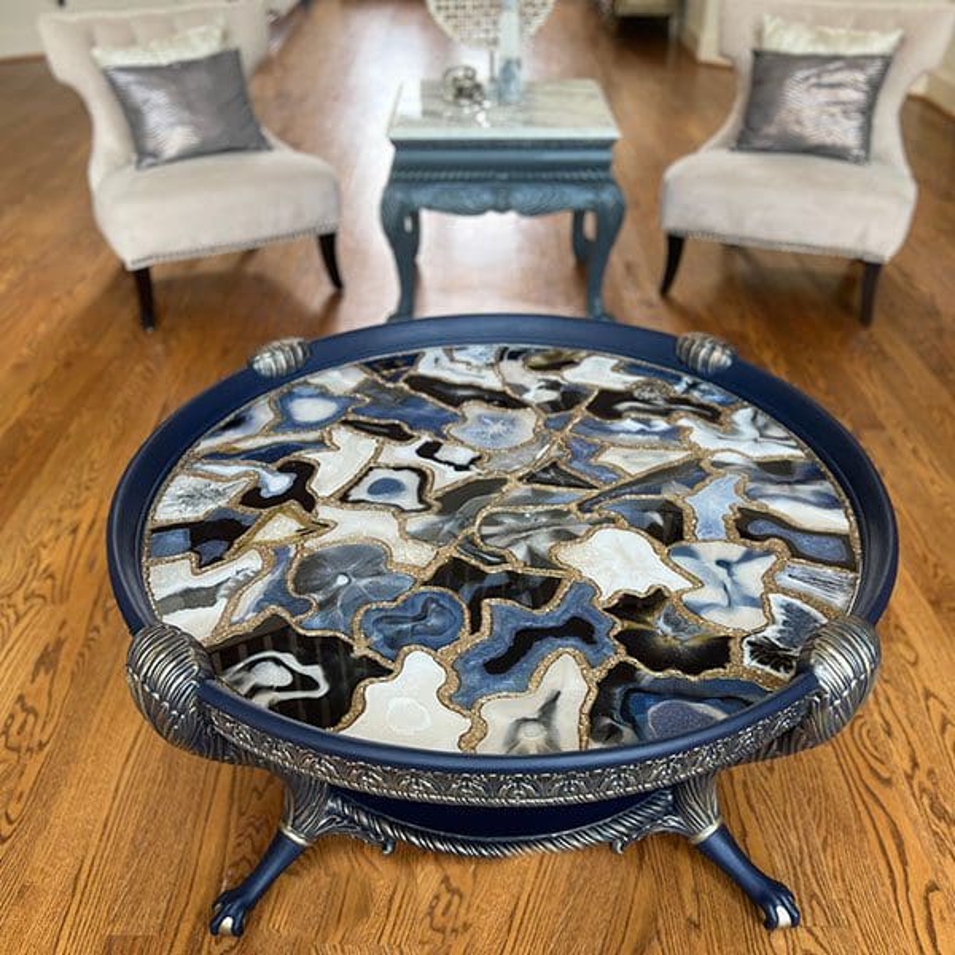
Comparing the round coffee table seen at (x=503, y=583) with the armchair seat cushion seen at (x=790, y=202), the object at greater depth is the armchair seat cushion.
From the look of it, the silver metallic pillow seen at (x=187, y=109) is 12 feet from the camera.
Lengthwise, the armchair seat cushion seen at (x=790, y=202) comes in at around 2 feet.
